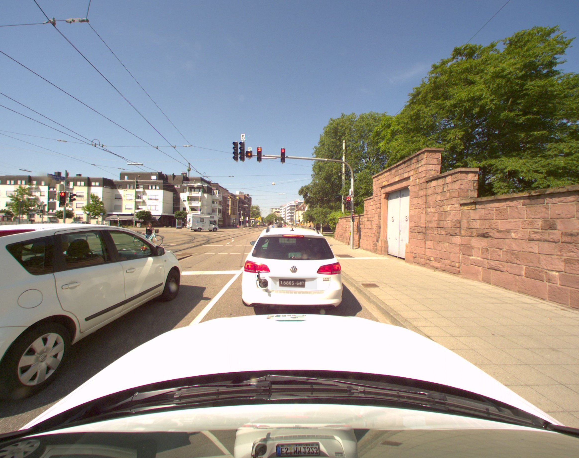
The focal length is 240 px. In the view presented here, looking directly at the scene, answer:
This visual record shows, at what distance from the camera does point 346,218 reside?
61.0 feet

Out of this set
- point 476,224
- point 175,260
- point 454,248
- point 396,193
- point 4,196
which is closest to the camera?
point 175,260

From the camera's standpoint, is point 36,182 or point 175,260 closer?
point 175,260

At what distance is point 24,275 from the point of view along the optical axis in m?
2.13

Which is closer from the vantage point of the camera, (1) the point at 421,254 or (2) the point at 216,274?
(2) the point at 216,274

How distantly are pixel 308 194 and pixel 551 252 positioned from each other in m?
25.5

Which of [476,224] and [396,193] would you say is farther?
[396,193]

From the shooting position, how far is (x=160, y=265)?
14.3ft

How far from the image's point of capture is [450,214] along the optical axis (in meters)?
6.83

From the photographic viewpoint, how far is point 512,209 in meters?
5.08

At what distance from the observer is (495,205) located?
5460 millimetres

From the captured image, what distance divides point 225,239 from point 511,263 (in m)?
20.6

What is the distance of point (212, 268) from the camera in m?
8.09

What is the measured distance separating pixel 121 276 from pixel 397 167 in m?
10.0

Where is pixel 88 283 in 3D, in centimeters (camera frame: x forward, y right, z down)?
(272, -231, 62)

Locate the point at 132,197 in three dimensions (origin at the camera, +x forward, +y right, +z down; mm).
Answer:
(63372, -41997, -8373)

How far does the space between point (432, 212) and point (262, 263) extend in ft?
20.8

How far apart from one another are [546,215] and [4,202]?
313 feet

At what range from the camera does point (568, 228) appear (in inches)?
162

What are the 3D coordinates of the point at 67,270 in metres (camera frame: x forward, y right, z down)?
(2.53, -2.38, 0.44)

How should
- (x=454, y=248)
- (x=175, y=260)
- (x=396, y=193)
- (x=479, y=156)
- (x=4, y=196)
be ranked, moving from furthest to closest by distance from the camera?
(x=4, y=196), (x=479, y=156), (x=396, y=193), (x=454, y=248), (x=175, y=260)

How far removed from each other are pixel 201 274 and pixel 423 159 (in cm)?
797

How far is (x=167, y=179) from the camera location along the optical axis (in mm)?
70163
